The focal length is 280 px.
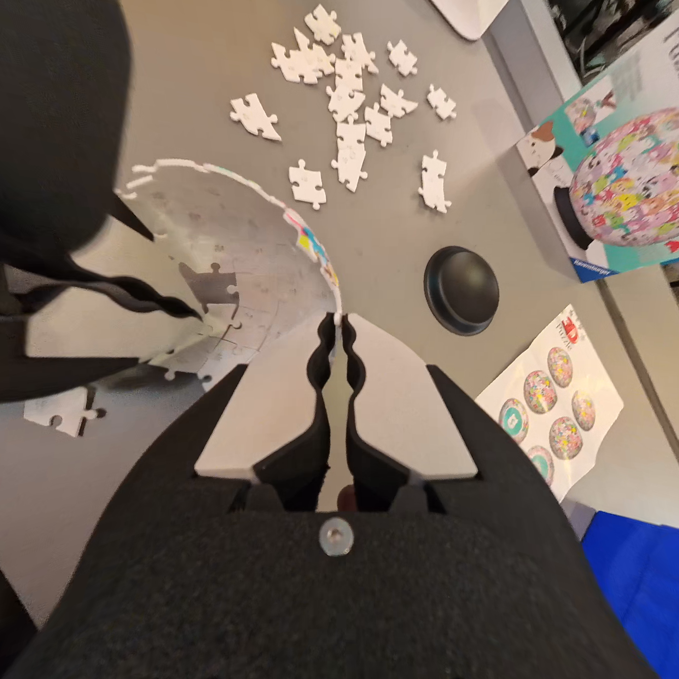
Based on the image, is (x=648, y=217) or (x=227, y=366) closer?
(x=227, y=366)

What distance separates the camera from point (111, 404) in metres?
0.168

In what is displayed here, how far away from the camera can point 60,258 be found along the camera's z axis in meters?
0.102

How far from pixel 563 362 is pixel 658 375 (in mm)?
201

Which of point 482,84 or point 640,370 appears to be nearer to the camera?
point 482,84

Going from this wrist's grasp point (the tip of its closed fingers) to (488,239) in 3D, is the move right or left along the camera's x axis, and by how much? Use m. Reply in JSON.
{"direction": "right", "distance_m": 0.162}

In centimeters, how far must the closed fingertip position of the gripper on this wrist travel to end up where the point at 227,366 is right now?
9.0

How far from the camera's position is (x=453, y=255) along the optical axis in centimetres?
26.9

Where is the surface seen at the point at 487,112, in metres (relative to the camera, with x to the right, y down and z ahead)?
(0.175, -0.268, 0.336)

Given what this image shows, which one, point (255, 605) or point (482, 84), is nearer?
point (255, 605)

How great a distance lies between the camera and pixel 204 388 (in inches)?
7.37

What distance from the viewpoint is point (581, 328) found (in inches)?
13.67

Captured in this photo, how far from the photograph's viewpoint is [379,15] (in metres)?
0.291

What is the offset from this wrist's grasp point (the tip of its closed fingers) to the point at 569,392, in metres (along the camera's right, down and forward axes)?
(0.261, 0.071, 0.179)

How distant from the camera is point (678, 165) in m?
0.255

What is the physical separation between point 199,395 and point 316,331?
4.68 inches

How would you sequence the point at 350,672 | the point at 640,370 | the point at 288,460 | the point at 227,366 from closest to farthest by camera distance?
the point at 350,672 < the point at 288,460 < the point at 227,366 < the point at 640,370

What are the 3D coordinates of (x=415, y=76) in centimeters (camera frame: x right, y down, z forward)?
(8.0, -27.6, 29.9)

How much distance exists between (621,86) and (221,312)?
1.325ft

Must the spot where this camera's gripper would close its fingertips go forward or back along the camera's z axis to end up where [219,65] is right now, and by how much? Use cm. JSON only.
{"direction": "forward", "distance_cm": 7.9}

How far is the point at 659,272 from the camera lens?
43.7 cm

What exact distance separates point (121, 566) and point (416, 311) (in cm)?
24.6

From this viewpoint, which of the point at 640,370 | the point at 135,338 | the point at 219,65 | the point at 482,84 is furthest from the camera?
the point at 640,370

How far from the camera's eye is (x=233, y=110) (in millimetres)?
221

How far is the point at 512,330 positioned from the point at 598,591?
0.297 metres

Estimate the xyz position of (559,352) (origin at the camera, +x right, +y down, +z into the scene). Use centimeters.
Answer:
(25.2, 1.4, 32.6)
